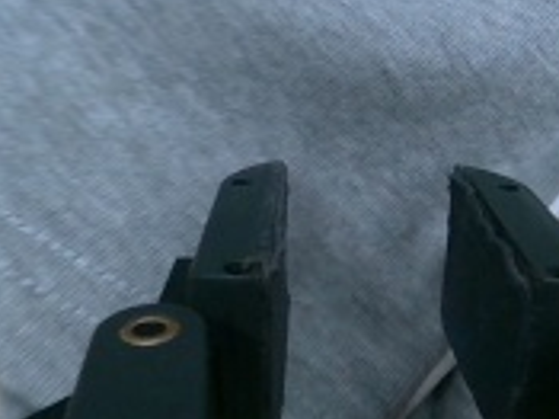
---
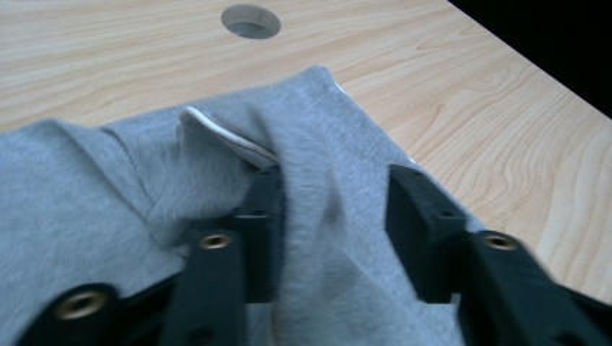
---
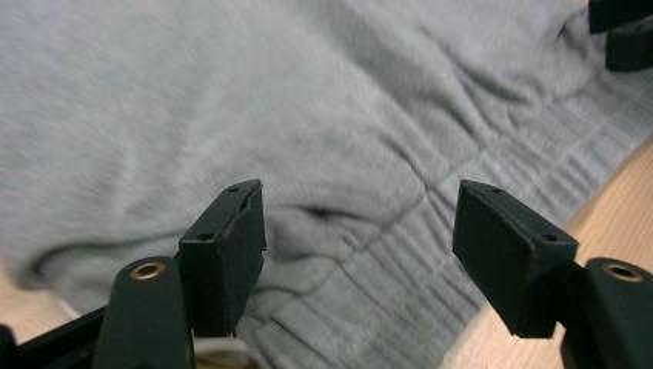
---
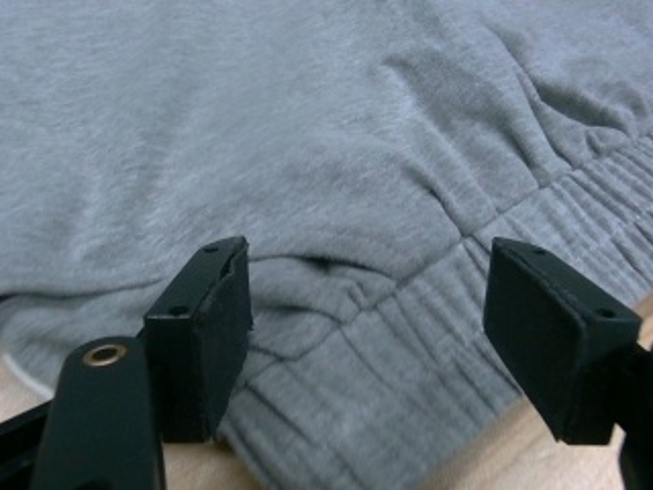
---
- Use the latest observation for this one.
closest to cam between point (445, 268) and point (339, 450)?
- point (339, 450)
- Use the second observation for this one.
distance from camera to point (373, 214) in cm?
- 18.4 centimetres
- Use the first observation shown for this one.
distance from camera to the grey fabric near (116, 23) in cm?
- 12.7 centimetres
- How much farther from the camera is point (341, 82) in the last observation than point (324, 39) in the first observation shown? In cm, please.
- 4.7 centimetres
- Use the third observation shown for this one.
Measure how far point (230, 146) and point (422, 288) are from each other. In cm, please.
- 9.0 centimetres
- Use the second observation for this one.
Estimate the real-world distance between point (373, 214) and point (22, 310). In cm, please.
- 16.5 centimetres
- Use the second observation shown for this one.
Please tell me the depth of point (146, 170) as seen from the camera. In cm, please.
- 16.7 centimetres
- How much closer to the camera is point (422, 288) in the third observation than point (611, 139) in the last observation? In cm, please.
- 6.1 centimetres
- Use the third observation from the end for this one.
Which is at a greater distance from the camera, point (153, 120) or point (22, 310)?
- point (153, 120)
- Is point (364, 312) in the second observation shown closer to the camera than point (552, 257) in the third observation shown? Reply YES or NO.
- NO
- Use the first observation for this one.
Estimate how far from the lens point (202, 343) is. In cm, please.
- 6.6 centimetres
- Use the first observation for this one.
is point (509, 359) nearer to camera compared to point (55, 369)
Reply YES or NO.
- YES
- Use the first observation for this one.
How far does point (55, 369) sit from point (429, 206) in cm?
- 6.2 centimetres
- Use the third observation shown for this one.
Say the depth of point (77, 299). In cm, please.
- 9.6 centimetres
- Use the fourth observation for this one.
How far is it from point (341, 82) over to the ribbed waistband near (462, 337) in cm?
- 11.3 centimetres
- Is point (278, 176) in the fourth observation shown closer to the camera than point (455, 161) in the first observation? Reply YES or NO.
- NO
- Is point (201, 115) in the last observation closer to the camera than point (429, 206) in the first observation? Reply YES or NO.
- NO
